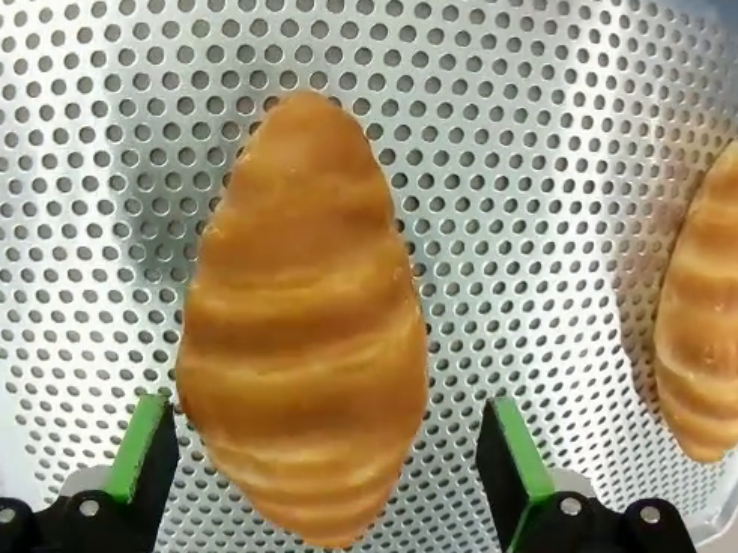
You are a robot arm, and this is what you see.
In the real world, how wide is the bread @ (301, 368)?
Around 62 millimetres, I'd say.
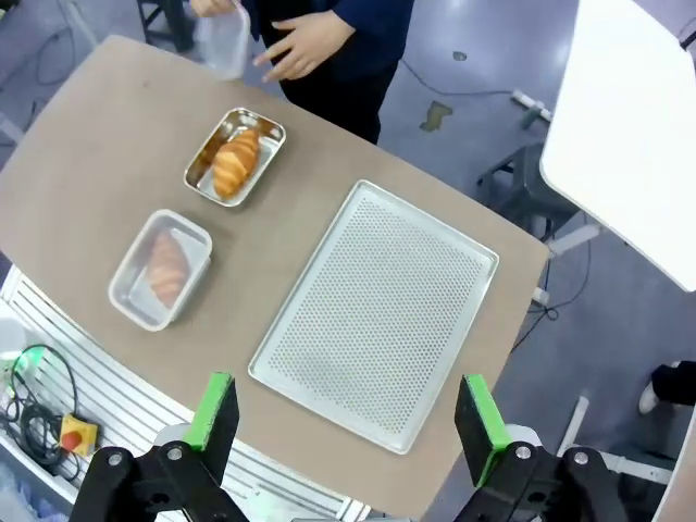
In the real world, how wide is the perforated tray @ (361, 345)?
Around 307 millimetres, I'd say.
